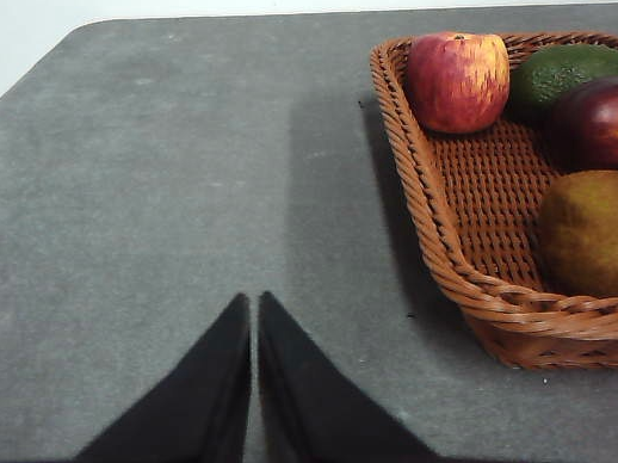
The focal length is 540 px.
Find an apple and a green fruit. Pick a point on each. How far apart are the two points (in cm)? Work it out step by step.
Apple: at (458, 71), depth: about 35.7 cm
Green fruit: at (557, 69), depth: about 36.9 cm
Gap in the image plane: about 7.1 cm
Depth gap = 36.9 - 35.7 = 1.2 cm
Total distance = sqrt(gap in the image plane^2 + depth gap^2) = sqrt(7.1^2 + 1.2^2) = 7.2 cm
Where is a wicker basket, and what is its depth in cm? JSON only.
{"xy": [475, 186], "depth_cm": 34.1}
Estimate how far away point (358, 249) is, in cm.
31.2
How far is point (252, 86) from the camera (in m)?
0.517
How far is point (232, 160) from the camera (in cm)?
40.4
